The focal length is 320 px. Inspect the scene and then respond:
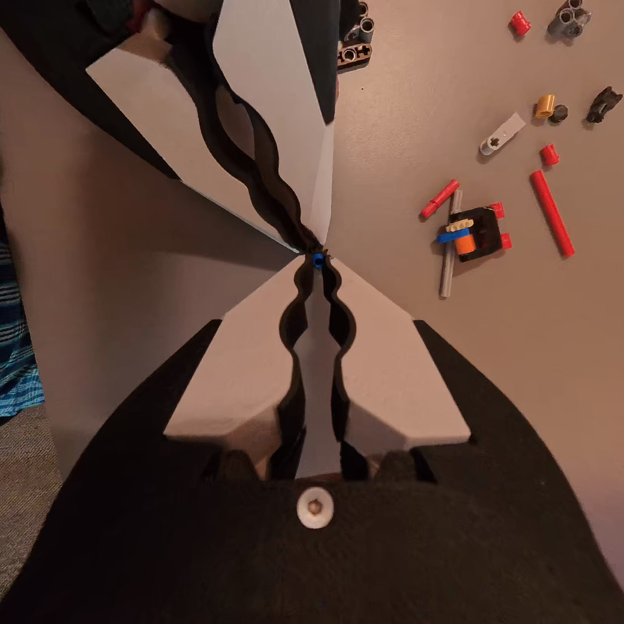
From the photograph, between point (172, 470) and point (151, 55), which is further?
point (151, 55)

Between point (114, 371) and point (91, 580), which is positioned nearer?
point (91, 580)

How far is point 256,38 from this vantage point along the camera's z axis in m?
0.082

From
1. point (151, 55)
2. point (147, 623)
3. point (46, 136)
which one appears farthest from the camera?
point (46, 136)

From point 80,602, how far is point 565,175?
228mm

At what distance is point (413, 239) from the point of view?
164 millimetres

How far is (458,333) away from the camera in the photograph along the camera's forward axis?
17.1cm

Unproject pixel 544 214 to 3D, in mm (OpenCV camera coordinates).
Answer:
(124, -53, 161)

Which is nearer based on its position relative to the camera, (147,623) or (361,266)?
(147,623)

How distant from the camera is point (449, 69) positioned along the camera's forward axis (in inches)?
5.97

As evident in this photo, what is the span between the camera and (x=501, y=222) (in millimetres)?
162

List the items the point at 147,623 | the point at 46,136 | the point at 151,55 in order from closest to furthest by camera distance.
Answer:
the point at 147,623 < the point at 151,55 < the point at 46,136

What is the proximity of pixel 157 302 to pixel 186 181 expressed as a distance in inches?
2.98

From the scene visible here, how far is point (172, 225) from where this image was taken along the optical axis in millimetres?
165

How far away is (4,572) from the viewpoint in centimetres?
109.2

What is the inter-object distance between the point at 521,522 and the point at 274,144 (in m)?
0.120

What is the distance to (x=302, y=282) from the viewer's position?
117 mm

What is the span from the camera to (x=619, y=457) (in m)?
0.178

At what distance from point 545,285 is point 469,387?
0.432ft

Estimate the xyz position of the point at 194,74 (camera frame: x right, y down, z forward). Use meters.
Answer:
(-0.037, -0.076, 0.095)

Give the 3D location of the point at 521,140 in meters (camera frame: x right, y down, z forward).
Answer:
(0.111, -0.091, 0.156)

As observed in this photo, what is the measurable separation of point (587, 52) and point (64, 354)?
0.317m

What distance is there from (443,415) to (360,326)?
0.033m
